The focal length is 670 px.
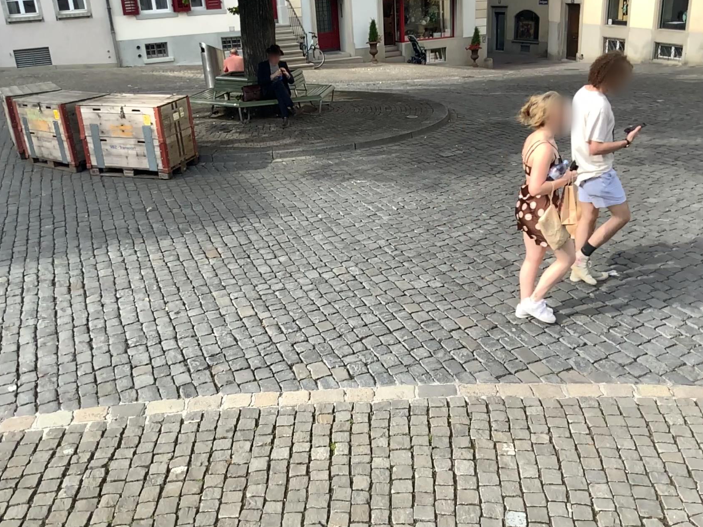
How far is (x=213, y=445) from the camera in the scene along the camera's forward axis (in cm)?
388

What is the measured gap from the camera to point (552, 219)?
453 centimetres

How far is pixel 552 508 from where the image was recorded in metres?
3.24

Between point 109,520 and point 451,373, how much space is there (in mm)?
2272

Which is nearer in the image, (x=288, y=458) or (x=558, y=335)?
(x=288, y=458)

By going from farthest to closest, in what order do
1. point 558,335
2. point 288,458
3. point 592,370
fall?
1. point 558,335
2. point 592,370
3. point 288,458

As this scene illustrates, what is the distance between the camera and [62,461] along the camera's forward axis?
12.5 ft

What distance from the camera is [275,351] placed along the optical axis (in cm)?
482

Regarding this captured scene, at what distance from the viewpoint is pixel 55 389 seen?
450cm

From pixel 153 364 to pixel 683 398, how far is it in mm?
3488

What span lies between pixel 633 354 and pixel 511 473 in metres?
1.65

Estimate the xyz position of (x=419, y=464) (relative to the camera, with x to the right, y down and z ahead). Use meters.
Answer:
(0.37, 1.08, 3.60)

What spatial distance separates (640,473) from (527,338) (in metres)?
1.53

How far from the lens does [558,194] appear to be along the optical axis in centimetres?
444

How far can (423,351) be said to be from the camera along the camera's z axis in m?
4.76

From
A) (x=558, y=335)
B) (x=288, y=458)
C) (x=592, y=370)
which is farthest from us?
(x=558, y=335)

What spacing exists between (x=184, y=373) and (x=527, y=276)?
2546 mm

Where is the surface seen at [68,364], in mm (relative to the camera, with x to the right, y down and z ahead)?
(-2003, 712, 4743)

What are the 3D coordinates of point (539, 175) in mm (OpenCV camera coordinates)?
(1239, -578, 4381)

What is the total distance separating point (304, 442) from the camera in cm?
386

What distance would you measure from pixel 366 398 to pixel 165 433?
1.24 meters
